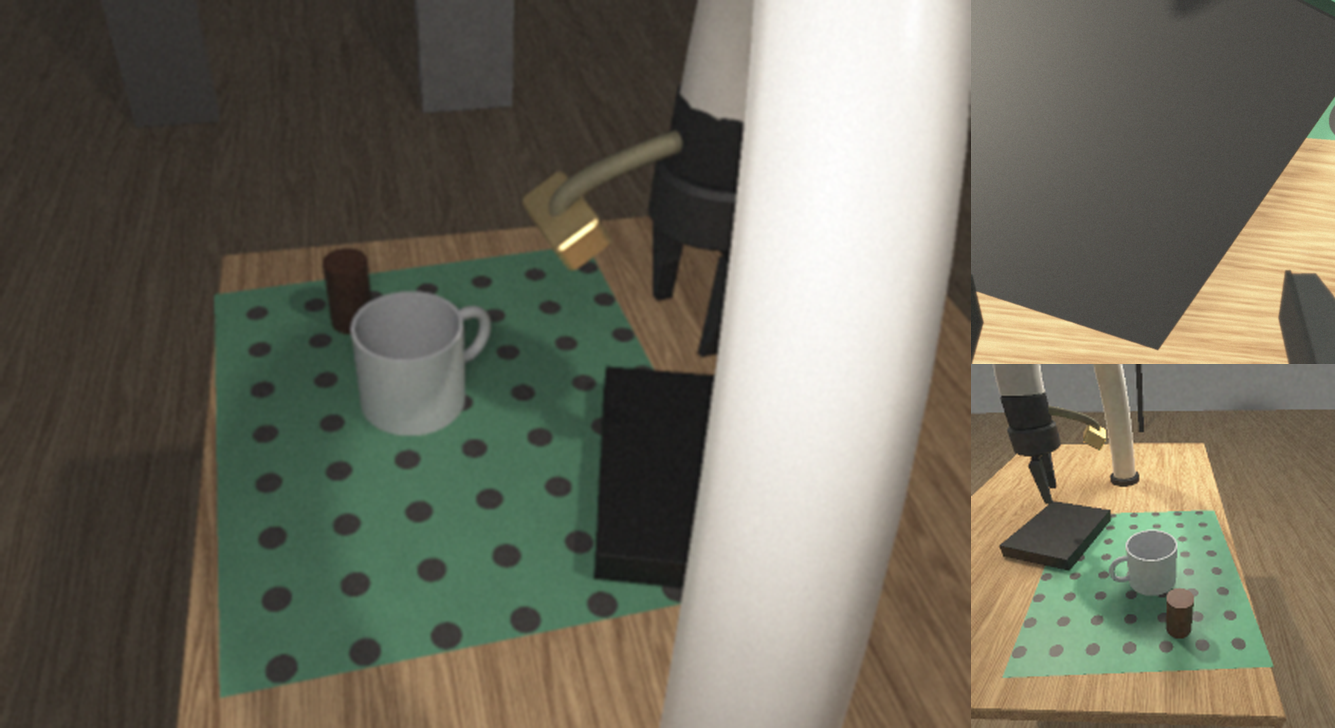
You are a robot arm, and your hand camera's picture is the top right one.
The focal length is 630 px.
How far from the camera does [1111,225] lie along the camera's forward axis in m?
0.245

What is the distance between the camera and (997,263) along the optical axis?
0.835 feet

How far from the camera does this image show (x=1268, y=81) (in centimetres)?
21.4

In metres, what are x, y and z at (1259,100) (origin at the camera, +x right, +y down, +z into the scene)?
(0.037, -0.028, 0.218)

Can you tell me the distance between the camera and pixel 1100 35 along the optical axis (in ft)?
0.669

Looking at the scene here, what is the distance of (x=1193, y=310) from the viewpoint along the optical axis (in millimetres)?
312

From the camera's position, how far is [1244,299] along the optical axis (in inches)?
12.16

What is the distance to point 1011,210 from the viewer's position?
240 mm

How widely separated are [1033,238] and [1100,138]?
0.052m

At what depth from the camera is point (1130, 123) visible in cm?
22.1

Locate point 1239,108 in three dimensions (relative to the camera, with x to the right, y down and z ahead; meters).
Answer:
(0.030, -0.025, 0.219)

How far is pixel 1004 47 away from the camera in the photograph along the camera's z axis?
0.674 ft
